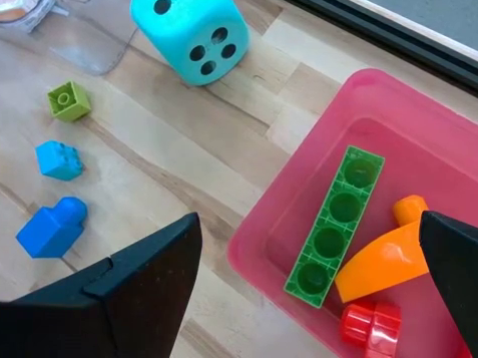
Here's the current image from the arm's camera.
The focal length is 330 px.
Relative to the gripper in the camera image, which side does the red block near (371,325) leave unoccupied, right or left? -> Left.
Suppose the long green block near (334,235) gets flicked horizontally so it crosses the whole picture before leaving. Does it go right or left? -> Left.
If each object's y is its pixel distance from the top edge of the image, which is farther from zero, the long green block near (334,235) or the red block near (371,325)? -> The red block.
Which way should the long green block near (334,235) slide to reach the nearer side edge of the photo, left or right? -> Right.
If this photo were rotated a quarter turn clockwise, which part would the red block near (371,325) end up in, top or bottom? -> Bottom.
